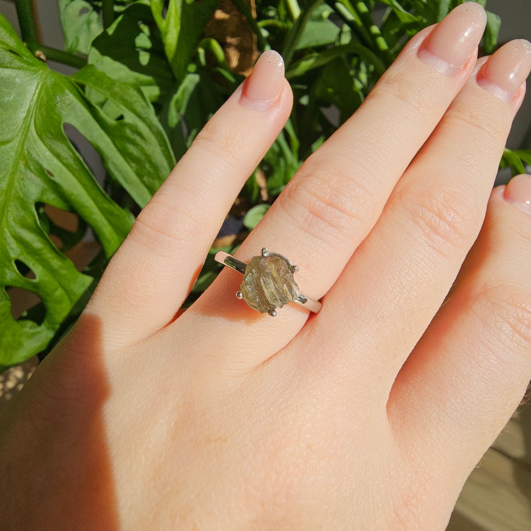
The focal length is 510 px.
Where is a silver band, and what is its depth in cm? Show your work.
Location: (241, 269)
Endpoints: (216, 253), (320, 309)
Apparent size = sqrt((320 - 216)**2 + (309 - 253)**2) = 118 px
Physical size ~ 2.0 cm
Distance = focal length * physical size / apparent size = 510 * 2.0 / 118 = 8.6 cm
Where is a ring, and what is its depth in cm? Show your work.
Location: (268, 281)
Endpoints: (216, 253), (318, 310)
Apparent size = sqrt((318 - 216)**2 + (310 - 253)**2) = 117 px
Physical size ~ 2.0 cm
Distance = focal length * physical size / apparent size = 510 * 2.0 / 117 = 8.7 cm
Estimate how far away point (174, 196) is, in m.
0.096
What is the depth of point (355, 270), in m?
0.095
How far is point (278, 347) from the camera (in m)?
0.093
